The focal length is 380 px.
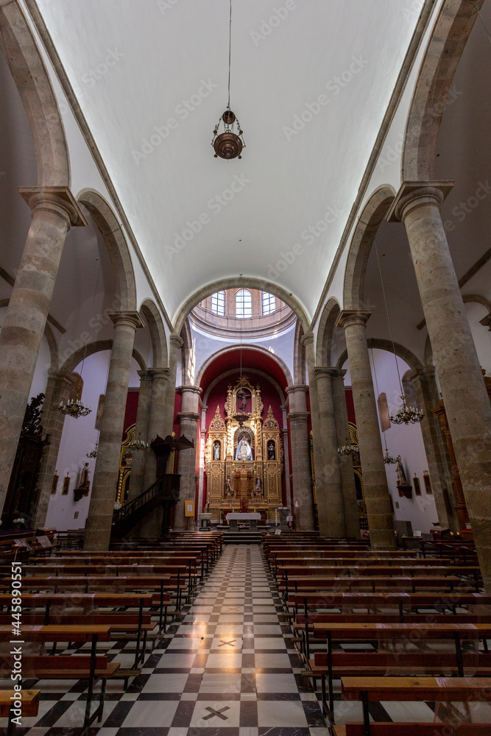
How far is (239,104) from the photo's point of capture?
7891 mm

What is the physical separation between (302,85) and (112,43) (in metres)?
3.49

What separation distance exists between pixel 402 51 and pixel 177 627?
28.5 feet

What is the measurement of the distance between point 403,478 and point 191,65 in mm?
15959

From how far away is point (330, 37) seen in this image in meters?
6.67

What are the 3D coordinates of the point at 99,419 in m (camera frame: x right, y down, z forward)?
(-7.10, 2.52, 18.45)

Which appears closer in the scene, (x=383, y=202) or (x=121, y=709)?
(x=121, y=709)

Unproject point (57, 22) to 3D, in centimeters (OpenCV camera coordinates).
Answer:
(-275, -504, 555)

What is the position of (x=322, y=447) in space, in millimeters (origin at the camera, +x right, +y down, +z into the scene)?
(2365, 2445, 11758)

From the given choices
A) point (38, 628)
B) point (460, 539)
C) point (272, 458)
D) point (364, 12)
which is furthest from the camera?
point (272, 458)

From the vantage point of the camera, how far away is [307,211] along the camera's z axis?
10.3m

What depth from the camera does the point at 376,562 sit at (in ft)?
16.8

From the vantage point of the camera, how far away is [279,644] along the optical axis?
3.68 metres

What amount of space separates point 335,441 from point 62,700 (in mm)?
10029

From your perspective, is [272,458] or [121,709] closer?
[121,709]

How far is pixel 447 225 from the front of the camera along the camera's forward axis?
9250mm

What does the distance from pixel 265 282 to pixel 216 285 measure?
6.01 ft

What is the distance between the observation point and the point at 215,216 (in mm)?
10898

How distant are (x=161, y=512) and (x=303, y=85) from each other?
11058 millimetres

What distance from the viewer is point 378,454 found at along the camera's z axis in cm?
798

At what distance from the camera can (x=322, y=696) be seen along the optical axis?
2539mm

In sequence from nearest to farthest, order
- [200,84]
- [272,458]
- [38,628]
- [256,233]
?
[38,628] < [200,84] < [256,233] < [272,458]

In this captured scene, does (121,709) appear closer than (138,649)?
Yes
